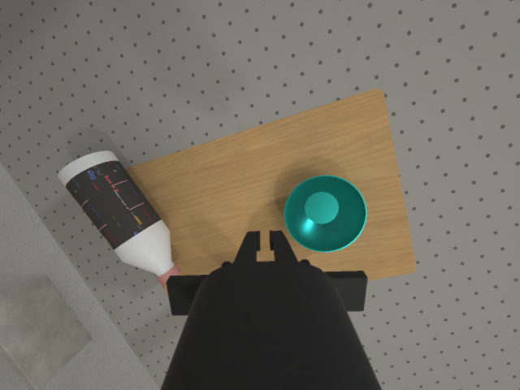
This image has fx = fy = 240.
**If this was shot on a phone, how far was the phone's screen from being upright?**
~75 degrees.

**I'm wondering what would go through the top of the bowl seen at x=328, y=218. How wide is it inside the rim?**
~93mm.

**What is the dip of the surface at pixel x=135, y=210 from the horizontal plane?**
~63 degrees.

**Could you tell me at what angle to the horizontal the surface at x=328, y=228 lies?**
~41 degrees.

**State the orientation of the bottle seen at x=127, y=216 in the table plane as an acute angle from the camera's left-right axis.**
~56 degrees.

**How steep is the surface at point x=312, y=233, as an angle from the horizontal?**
~45 degrees.

